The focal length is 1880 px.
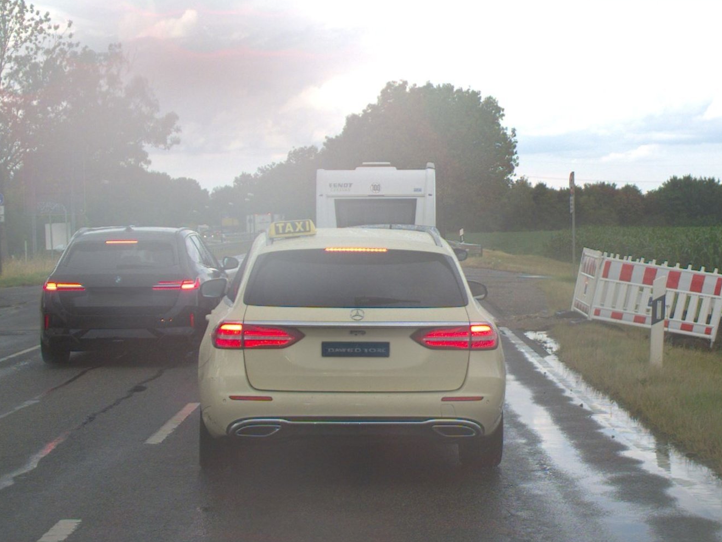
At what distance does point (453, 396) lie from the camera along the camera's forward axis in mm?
10464

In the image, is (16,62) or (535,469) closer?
(535,469)

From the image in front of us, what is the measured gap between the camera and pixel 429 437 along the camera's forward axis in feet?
34.0

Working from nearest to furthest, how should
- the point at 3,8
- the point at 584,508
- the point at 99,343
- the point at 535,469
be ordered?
the point at 584,508, the point at 535,469, the point at 99,343, the point at 3,8

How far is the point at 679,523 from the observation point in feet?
31.7

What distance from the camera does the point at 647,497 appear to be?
1051 cm

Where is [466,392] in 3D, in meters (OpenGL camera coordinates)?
(0.59, -0.67, -10.49)

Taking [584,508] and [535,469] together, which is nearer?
[584,508]

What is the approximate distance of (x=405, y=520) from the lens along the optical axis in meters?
9.93

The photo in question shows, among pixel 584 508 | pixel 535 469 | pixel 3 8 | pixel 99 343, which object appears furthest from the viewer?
pixel 3 8

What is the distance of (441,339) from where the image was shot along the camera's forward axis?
10.4 m

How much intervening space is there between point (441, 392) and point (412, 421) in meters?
0.25

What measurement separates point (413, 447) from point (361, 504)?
1.42 ft

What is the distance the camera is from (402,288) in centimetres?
1046

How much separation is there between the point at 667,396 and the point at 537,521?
5.51 m

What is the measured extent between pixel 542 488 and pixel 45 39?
69.4 m

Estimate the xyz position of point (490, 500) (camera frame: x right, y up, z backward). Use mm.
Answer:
(712, -1253, -10366)

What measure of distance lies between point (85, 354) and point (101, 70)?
59.0 m

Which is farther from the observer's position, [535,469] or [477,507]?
[535,469]

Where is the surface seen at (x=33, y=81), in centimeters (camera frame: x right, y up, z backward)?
(-1360, 783, -7813)

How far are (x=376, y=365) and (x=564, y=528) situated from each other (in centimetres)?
139

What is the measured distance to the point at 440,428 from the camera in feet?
34.2

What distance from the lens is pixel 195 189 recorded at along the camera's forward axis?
19381 millimetres
